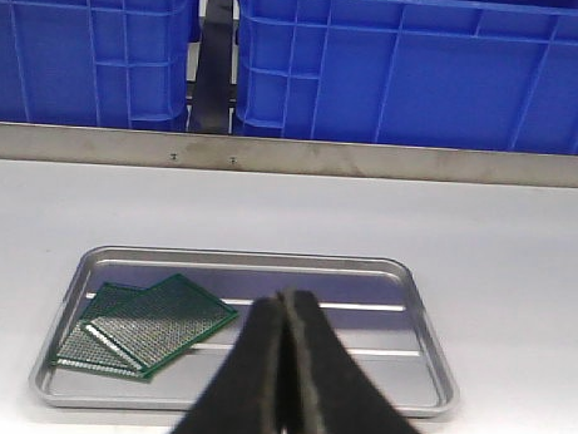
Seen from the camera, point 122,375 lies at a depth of 35.7 cm.
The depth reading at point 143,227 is 49.7 cm.
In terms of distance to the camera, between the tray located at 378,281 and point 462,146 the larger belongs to point 462,146.
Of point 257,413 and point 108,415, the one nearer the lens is point 257,413.
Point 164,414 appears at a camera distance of 33.9 cm.
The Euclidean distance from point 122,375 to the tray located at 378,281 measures 19.5 cm.
